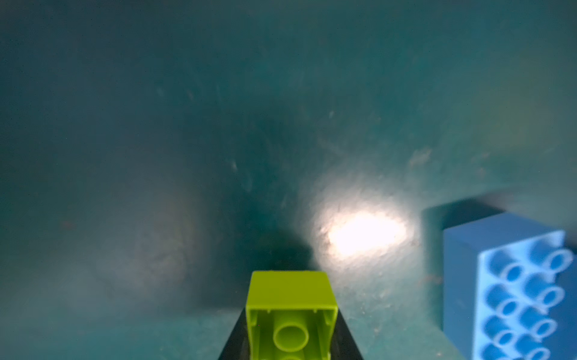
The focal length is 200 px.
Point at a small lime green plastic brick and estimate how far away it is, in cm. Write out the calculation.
Location: (291, 301)
Edges: (246, 315), (336, 315)
Apparent span = 336 − 246 = 90 px
Actual span ≈ 3.1 cm
Depth = focal length × actual span ÷ apparent span = 200 × 3.1 ÷ 90 = 6.9 cm
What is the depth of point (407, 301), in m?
0.105
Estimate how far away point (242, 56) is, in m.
0.069
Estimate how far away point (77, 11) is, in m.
0.063
